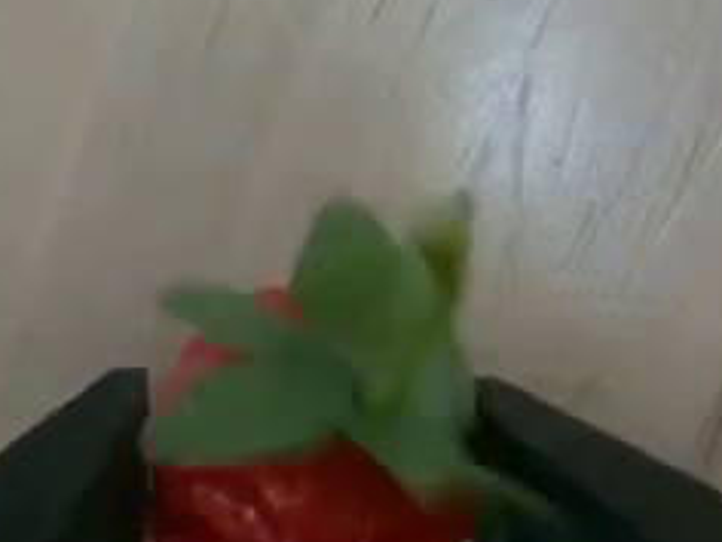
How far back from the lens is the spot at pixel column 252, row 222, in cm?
Around 10.5 cm.
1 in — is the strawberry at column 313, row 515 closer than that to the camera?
nope
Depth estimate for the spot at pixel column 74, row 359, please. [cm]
About 10.4 cm from the camera.
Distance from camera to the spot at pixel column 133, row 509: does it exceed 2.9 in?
yep
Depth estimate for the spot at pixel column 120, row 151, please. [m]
Roughly 0.103 m.
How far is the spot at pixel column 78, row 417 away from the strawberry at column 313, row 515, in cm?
It's about 2.3 cm.
